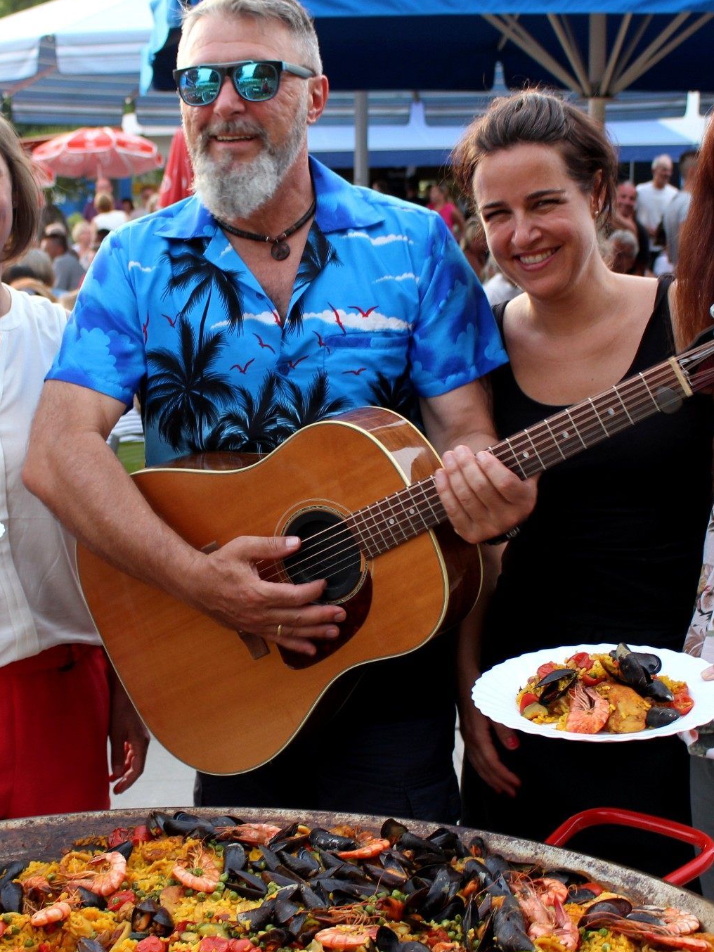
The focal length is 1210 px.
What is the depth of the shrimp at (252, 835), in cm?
209.8
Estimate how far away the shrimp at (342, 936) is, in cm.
179.8
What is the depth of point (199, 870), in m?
2.037
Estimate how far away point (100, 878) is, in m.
2.020
